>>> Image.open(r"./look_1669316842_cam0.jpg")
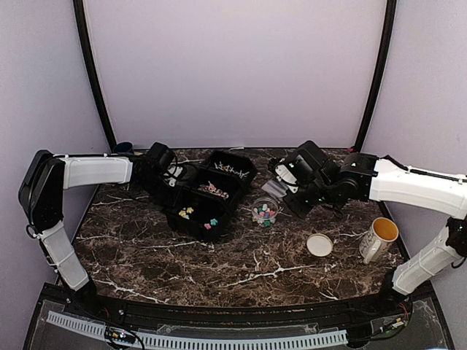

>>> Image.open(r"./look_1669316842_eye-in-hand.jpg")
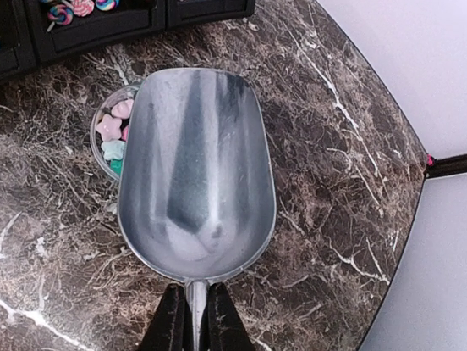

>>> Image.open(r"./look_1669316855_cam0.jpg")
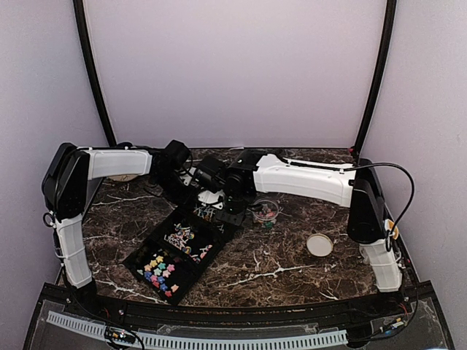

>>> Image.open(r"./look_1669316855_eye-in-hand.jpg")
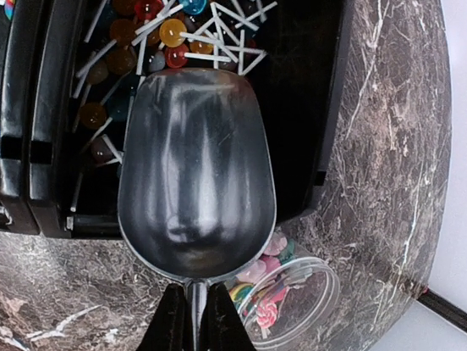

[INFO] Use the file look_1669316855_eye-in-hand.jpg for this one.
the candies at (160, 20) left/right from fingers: left by 18 mm
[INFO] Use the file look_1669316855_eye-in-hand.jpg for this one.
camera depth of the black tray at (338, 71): 112 mm
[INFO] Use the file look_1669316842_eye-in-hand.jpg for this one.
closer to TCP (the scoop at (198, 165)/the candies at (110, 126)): the scoop
